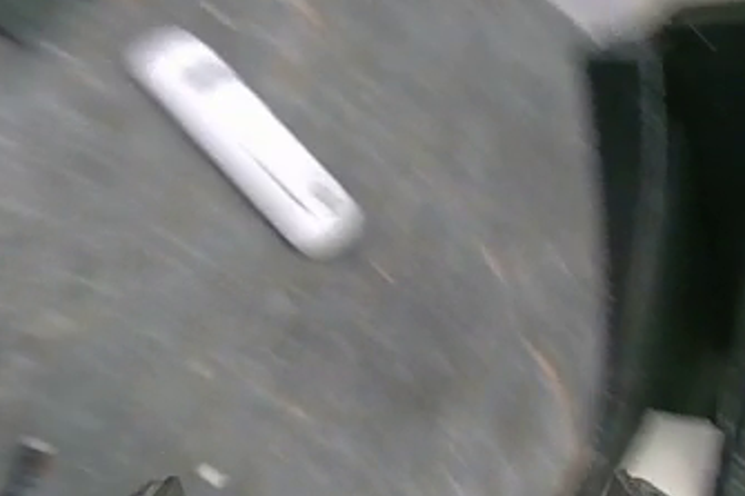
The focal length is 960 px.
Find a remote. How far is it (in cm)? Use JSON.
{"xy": [294, 192], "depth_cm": 50.4}
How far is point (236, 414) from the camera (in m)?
0.46
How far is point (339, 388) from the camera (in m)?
0.49
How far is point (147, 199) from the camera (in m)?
0.49
